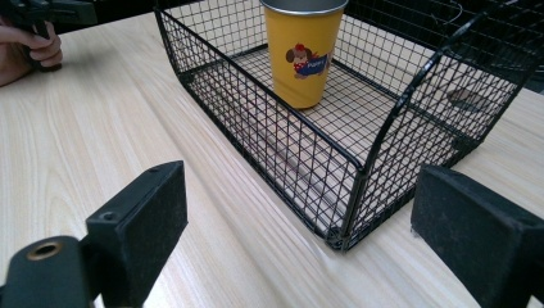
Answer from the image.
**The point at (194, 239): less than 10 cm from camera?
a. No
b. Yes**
a. No

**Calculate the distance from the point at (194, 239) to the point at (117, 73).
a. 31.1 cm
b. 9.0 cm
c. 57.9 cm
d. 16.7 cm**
a. 31.1 cm

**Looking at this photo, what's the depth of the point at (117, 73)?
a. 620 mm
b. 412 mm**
b. 412 mm

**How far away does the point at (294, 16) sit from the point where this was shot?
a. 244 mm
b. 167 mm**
a. 244 mm

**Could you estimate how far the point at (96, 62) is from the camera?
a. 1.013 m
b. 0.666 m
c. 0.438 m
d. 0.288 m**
c. 0.438 m

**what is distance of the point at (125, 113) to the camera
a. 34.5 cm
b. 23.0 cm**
a. 34.5 cm

